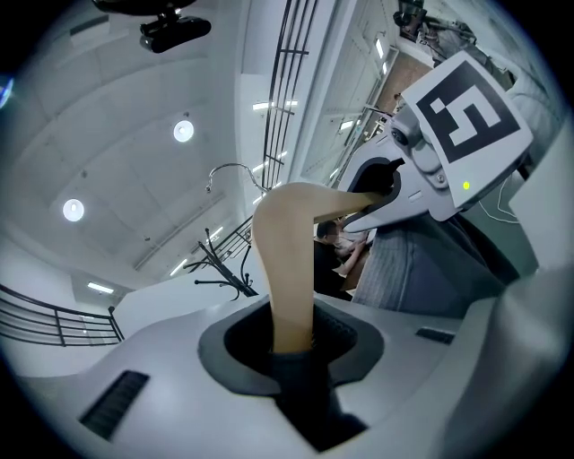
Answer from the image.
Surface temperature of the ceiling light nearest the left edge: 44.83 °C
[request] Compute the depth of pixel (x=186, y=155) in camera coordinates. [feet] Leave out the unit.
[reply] 10.9
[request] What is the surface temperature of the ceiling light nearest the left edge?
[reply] Its surface temperature is 44.83 °C.
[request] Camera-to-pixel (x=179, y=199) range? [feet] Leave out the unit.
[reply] 13.6
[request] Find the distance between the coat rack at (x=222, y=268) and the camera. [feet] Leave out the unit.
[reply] 2.3
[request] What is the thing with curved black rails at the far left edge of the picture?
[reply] A metal railing
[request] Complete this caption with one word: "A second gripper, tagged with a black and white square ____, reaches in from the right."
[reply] Marker
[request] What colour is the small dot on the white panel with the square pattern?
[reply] Yellow
